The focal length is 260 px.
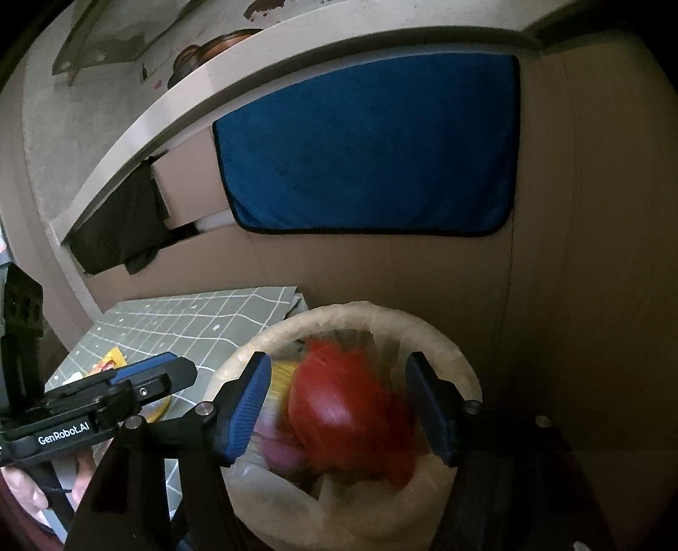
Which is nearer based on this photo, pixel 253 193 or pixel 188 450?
pixel 188 450

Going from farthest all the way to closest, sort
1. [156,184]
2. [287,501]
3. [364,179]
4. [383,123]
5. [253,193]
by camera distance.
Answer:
[156,184], [253,193], [364,179], [383,123], [287,501]

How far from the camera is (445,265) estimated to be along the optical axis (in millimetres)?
315

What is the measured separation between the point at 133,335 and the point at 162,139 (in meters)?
0.363

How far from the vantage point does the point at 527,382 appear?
0.326 m

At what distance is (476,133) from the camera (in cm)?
20.9

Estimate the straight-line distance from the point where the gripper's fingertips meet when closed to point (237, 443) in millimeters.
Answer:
71

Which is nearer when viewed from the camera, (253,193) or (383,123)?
(383,123)

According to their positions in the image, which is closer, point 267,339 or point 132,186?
point 267,339

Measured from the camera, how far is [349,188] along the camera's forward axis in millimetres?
285

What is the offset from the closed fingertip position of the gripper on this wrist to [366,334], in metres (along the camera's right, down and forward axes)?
(0.028, 0.010, 0.129)

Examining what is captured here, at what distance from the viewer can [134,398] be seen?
9.8 cm

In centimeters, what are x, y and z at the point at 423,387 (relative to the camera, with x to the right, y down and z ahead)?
(3.2, 3.7, 8.8)

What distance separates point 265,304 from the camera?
0.372 meters

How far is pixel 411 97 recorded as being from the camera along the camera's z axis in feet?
0.682

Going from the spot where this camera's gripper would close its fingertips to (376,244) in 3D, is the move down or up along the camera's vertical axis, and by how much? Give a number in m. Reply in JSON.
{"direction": "up", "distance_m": 0.091}

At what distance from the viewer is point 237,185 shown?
0.309 metres

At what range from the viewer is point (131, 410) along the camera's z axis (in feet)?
0.304

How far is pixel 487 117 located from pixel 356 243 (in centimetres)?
22.4

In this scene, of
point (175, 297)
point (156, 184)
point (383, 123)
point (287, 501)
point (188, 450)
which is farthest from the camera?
point (175, 297)

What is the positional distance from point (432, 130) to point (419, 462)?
290 millimetres

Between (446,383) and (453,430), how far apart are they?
2.5cm

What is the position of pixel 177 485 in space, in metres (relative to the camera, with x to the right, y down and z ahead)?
(-0.151, 0.186, 0.157)

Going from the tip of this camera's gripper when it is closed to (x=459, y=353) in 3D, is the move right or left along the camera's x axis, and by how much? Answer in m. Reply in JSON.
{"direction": "right", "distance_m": 0.097}

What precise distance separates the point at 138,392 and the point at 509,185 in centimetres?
36.7

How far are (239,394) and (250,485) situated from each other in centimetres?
10.6

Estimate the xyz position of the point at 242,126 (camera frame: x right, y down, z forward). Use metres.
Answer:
(-0.117, -0.200, 0.263)
